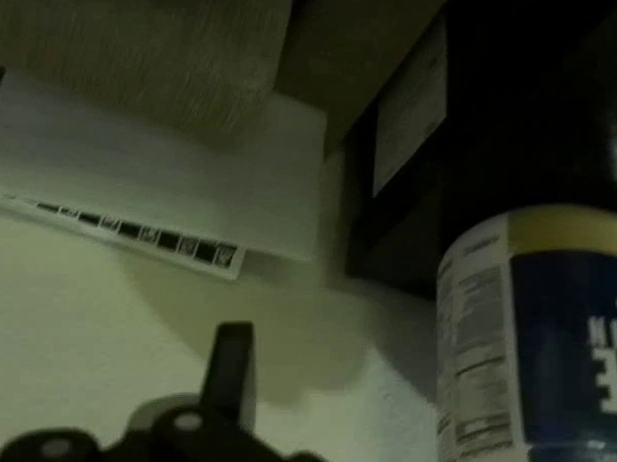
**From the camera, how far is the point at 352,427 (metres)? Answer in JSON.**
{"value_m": 0.757}

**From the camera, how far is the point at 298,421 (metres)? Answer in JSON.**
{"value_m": 0.742}

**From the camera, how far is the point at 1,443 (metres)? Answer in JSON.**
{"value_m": 0.646}

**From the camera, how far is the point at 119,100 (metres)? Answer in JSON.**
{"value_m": 0.686}

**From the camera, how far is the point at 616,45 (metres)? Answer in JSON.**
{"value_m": 0.500}

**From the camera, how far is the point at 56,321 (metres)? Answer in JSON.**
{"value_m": 0.705}

